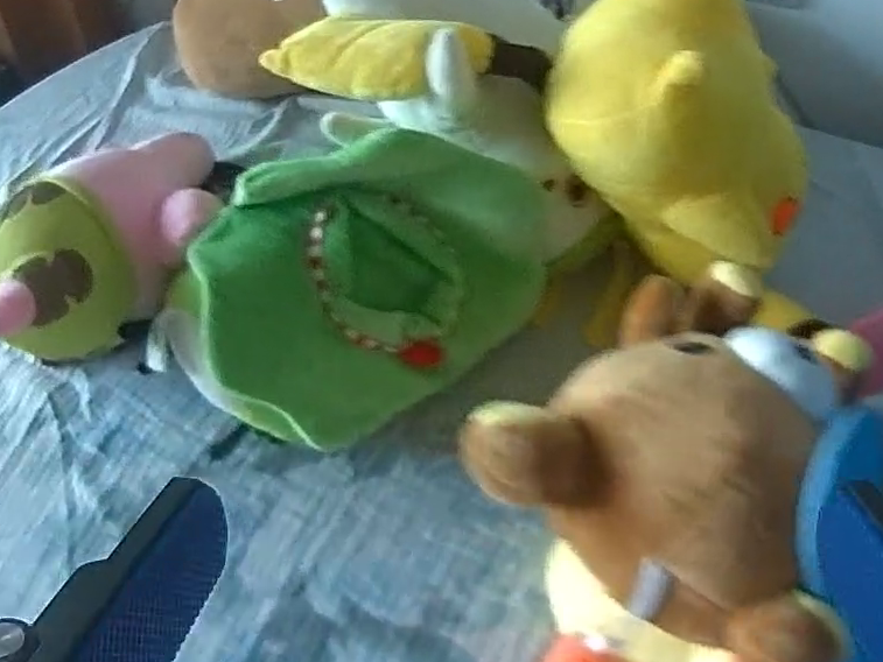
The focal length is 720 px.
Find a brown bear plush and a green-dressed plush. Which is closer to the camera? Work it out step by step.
Brown bear plush: pixel (664, 459), depth ≈ 21.6 cm
Green-dressed plush: pixel (359, 275), depth ≈ 39.1 cm
Compare the depths: 21.6 < 39.1
Closer: brown bear plush
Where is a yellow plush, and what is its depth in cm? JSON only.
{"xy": [664, 112], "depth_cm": 33.9}
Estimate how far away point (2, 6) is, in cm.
74.3
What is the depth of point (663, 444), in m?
0.219
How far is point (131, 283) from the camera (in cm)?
39.2
